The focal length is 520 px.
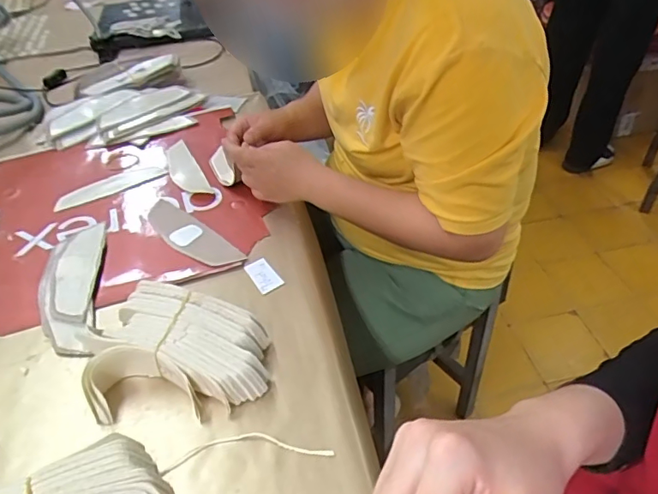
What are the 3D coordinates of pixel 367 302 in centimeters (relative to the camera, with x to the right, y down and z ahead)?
(5.2, 7.6, 70.8)

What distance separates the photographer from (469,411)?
1207 mm

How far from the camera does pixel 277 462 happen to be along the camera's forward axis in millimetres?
438

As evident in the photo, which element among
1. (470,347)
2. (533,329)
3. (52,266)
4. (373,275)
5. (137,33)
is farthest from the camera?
(533,329)

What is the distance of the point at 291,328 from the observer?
0.545 m

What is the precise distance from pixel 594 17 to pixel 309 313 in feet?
5.275

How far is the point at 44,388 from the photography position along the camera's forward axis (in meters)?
0.504

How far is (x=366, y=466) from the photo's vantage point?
1.447 ft

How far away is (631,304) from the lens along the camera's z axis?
1391 millimetres

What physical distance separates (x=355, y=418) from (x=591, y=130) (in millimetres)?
1749

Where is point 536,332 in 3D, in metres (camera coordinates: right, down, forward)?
(0.560, 0.230, 1.395)

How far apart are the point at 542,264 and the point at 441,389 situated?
0.589 metres

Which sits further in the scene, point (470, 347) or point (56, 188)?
point (470, 347)

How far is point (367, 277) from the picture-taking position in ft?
2.373

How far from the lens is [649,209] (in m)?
1.684

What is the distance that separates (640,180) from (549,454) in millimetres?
1886

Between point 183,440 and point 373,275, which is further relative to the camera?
point 373,275

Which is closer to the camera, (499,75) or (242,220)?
(499,75)

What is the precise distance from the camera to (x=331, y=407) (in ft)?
1.549

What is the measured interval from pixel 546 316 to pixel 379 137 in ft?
3.401

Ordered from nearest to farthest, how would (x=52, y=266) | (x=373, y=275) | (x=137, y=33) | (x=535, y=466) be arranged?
1. (x=535, y=466)
2. (x=52, y=266)
3. (x=373, y=275)
4. (x=137, y=33)

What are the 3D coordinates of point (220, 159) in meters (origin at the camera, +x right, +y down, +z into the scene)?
(-0.161, -0.129, 0.774)

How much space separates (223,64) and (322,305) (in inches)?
27.77
